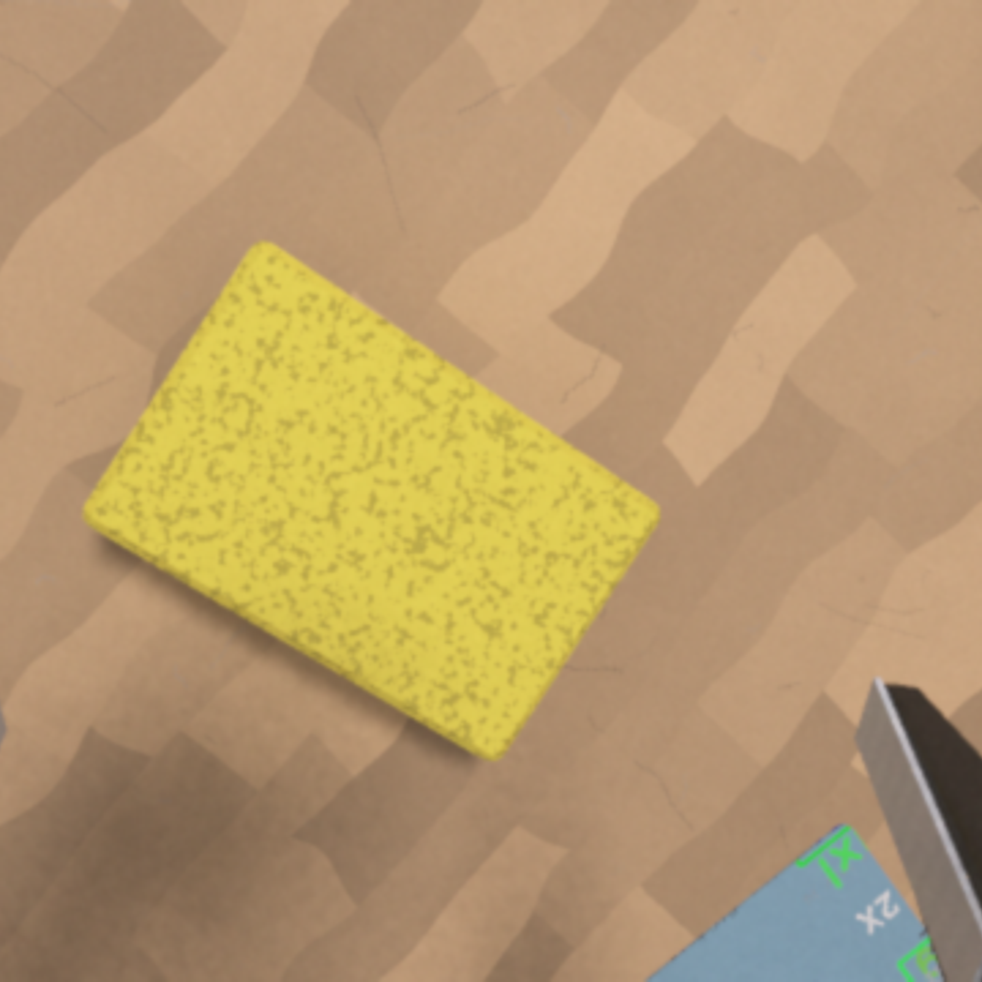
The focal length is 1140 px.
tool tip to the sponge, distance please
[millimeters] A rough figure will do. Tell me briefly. Around 113 mm, I'd say.
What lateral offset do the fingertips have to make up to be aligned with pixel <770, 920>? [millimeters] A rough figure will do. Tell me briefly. Roughly 81 mm to the right for pixel <770, 920>.
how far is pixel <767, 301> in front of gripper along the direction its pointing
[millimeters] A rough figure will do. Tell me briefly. 162 mm from the fingertips.
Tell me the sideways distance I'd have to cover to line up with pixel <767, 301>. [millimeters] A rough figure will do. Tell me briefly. Should be 74 mm to the right.
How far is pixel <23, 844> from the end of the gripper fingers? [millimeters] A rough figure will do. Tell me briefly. roughly 180 mm
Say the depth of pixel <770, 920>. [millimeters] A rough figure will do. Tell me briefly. Pixel <770, 920> sits about 281 mm away.
